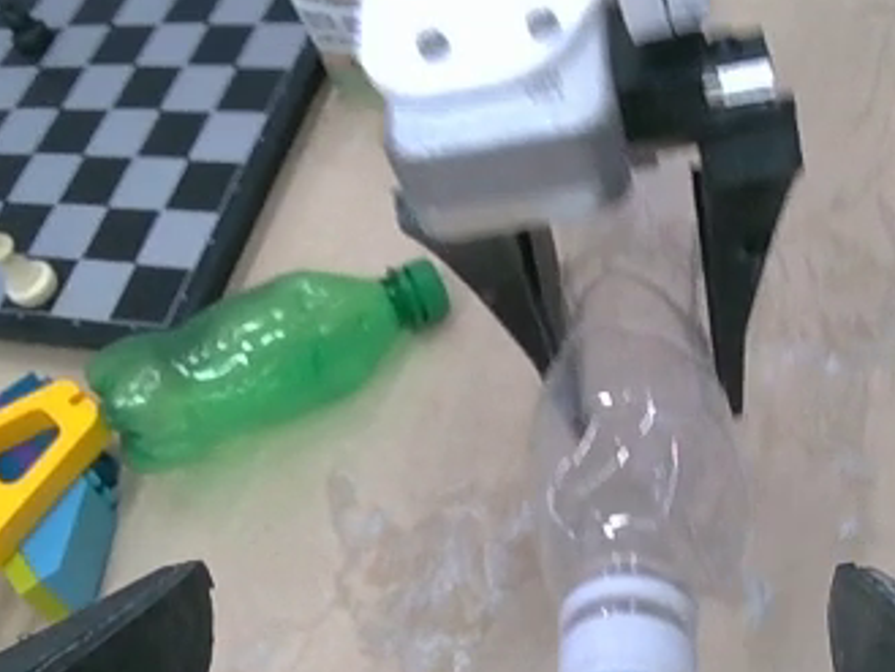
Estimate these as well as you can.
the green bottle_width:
2.4 in
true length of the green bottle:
6.2 in
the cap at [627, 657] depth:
8.7 in
